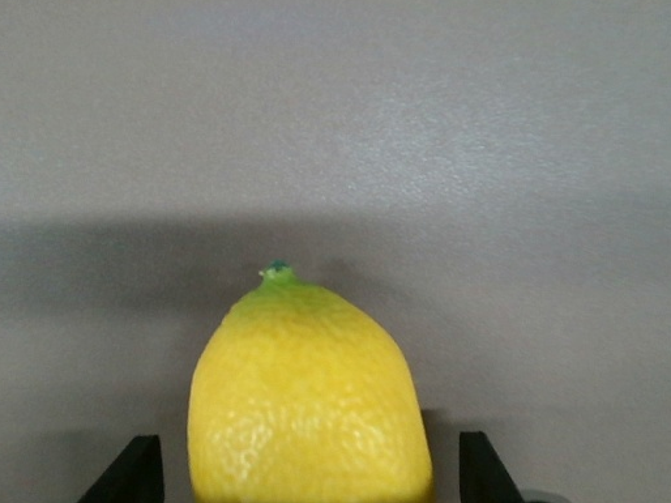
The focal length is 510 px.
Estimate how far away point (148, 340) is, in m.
0.16
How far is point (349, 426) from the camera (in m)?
0.11
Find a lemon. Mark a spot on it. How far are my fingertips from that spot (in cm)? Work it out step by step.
Where the fingertips would meet: at (311, 440), depth ≈ 16.4 cm
Lemon: at (311, 463), depth ≈ 10.7 cm
Forward = object depth - fingertip depth = 10.7 - 16.4 = -5.7 cm
Right of the fingertips ≈ 0.4 cm
Down from the fingertips ≈ -1.6 cm
Total distance = sqrt(forward^2 + right^2 + down^2) = sqrt((-5.7)^2 + 0.4^2 + (-1.6)^2) = 5.9 cm
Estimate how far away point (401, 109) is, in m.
0.15
